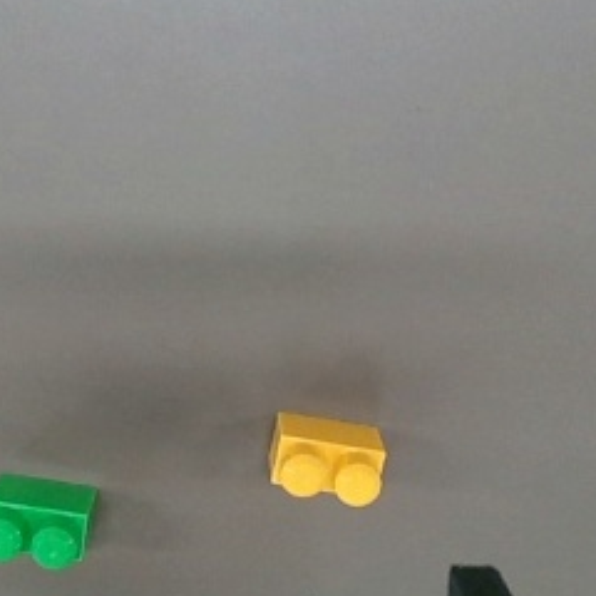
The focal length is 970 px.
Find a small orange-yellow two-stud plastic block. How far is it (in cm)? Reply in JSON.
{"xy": [316, 453], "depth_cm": 55.6}
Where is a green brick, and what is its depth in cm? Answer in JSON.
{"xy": [40, 520], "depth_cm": 55.9}
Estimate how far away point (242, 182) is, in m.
0.563
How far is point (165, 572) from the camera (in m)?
0.608
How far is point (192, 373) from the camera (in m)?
0.584
